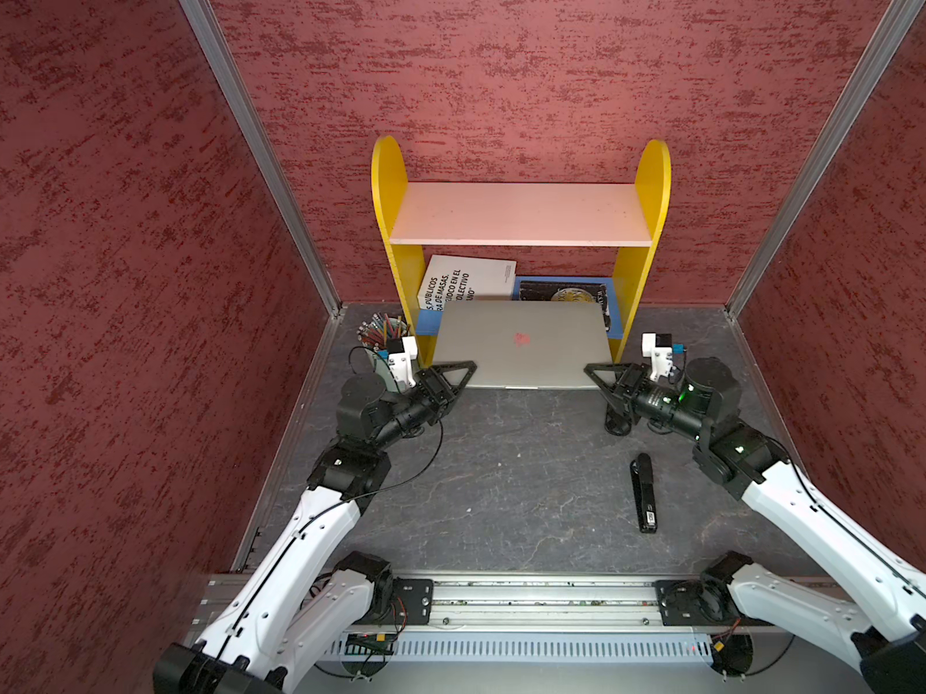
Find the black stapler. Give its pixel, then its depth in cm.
(647, 518), 82.1 cm
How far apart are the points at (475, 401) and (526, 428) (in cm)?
14.3
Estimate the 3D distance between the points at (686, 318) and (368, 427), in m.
0.98
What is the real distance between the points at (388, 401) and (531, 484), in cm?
47.2
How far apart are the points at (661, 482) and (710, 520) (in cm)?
11.5
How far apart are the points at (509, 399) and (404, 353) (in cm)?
42.3
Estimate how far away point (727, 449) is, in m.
0.53
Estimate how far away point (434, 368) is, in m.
0.65
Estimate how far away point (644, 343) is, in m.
0.68
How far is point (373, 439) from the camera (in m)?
0.55
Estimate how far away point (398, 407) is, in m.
0.60
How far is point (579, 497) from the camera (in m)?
0.88
